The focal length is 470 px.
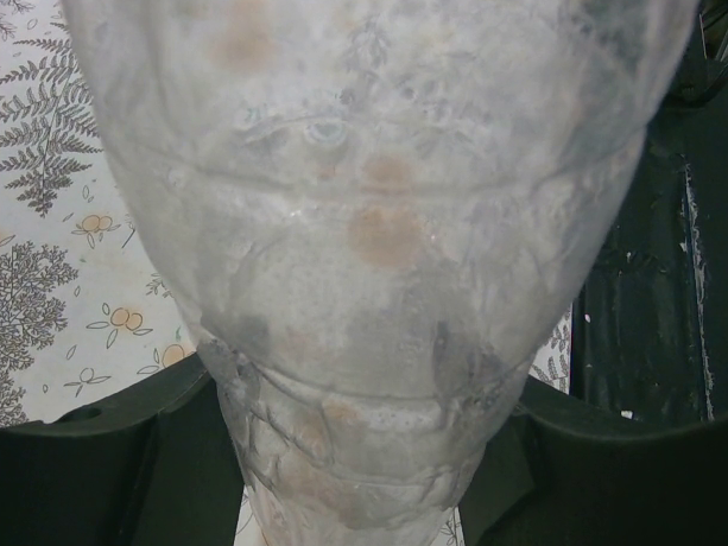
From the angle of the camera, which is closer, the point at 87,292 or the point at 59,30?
the point at 87,292

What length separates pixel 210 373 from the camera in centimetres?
9.0

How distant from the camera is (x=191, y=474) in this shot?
0.085 metres

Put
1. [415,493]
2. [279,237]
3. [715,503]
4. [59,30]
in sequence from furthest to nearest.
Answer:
[59,30] → [415,493] → [279,237] → [715,503]

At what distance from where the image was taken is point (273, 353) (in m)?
0.070

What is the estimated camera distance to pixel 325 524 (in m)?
0.096

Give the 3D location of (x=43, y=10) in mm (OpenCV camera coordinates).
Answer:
(-227, -186, 321)

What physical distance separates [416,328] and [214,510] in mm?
69

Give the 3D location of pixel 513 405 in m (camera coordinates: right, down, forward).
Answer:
(0.026, 0.023, 0.083)

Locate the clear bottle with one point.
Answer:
(362, 222)

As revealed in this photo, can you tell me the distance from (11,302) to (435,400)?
0.252 metres

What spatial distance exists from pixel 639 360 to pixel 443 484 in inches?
8.10

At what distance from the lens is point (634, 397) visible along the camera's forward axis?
0.240m

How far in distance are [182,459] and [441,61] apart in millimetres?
75

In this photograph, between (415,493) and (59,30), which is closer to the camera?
(415,493)

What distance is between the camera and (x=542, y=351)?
0.243m

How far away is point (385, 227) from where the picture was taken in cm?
6.0

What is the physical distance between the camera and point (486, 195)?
0.204 ft
